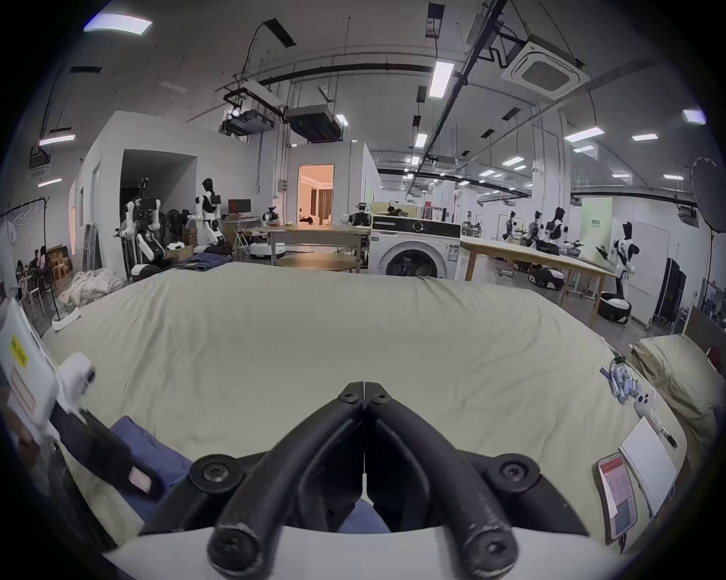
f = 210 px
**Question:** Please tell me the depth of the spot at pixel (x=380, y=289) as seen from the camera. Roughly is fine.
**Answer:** Roughly 78 cm

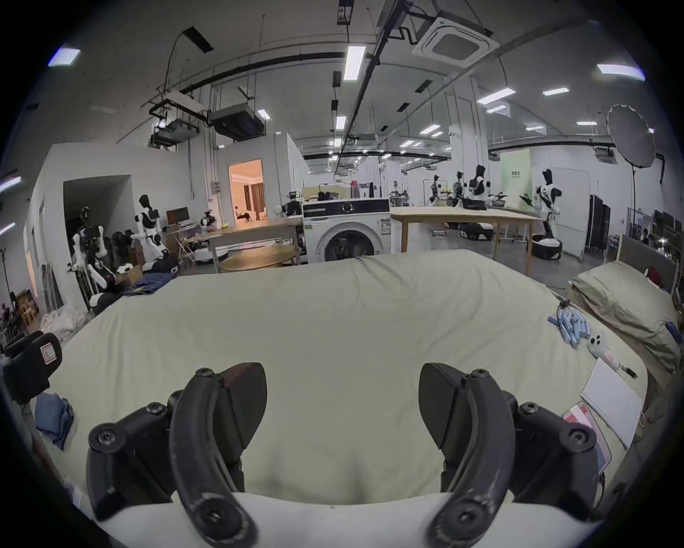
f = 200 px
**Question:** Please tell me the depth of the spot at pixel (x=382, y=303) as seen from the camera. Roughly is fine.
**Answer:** Roughly 55 cm

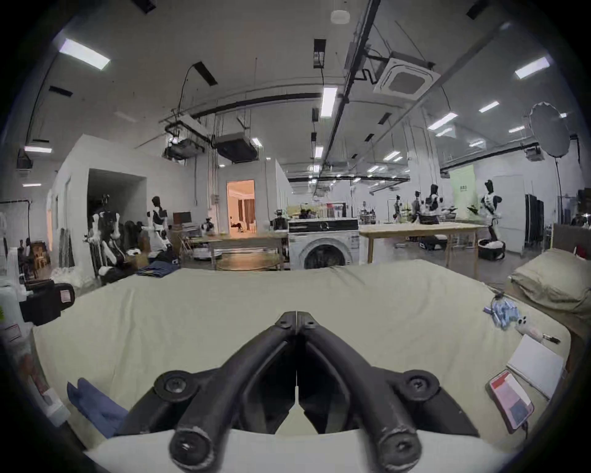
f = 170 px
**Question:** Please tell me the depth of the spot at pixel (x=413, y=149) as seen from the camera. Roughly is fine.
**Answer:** Roughly 511 cm

